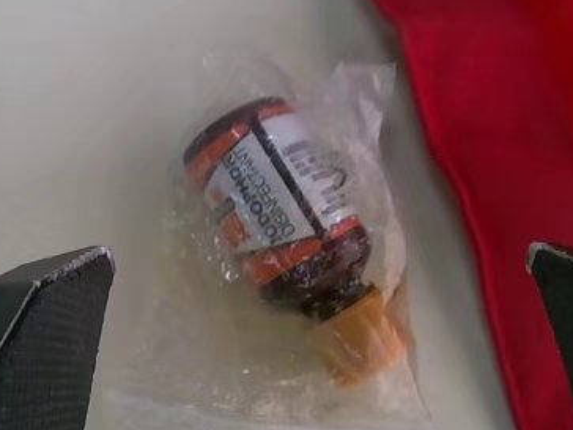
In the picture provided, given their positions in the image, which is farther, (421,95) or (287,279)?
(421,95)

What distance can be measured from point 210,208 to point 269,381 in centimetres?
4.5

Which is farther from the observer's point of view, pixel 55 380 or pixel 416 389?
pixel 416 389

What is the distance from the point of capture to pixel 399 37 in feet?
0.607

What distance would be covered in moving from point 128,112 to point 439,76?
87 millimetres

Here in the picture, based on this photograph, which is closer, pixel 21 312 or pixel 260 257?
pixel 21 312

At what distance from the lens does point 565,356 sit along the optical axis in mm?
93

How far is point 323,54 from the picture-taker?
180 mm

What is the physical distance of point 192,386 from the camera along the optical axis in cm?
14.4

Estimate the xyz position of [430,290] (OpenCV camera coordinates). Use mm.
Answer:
(38, 20, 165)

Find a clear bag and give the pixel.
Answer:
[288,216]

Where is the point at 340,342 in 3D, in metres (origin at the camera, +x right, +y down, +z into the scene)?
(0.012, 0.028, 0.138)

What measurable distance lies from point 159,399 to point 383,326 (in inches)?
2.12

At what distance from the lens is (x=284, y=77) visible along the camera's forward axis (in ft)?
0.573

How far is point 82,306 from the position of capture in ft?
0.286

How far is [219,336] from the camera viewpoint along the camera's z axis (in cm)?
14.9

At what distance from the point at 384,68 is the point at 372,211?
0.051 metres

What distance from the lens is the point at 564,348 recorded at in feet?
0.308
